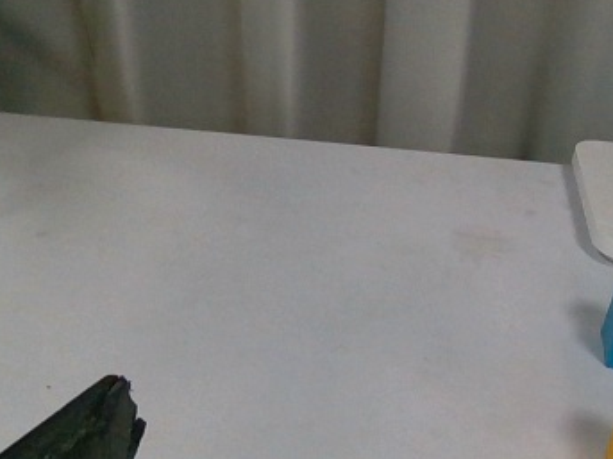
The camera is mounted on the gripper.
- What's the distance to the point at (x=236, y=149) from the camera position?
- Around 60.1 cm.
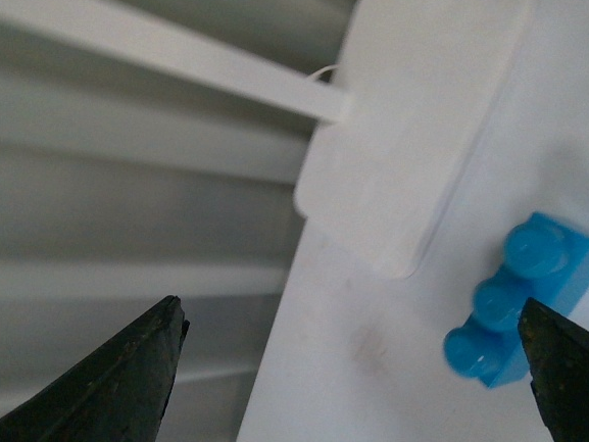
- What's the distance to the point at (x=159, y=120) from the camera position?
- Around 37.1 cm.
